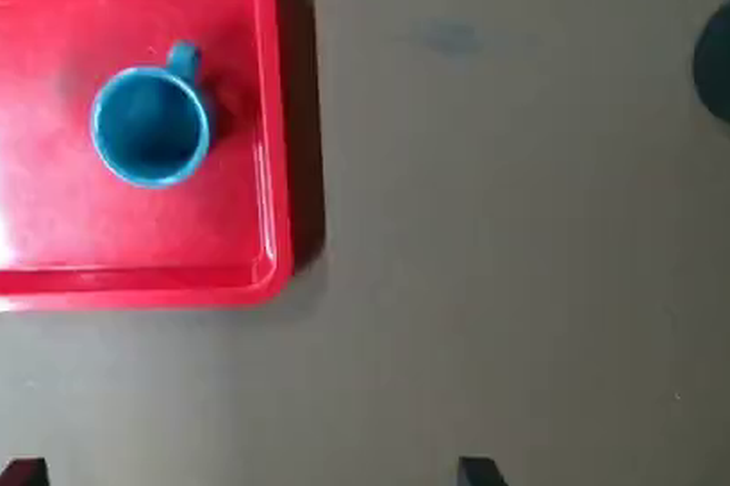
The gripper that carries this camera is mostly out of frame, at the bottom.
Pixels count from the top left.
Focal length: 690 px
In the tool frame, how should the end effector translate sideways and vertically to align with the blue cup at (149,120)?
The gripper should go 0.098 m left and 0.086 m up.
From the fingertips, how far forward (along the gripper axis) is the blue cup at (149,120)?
0.347 m more.
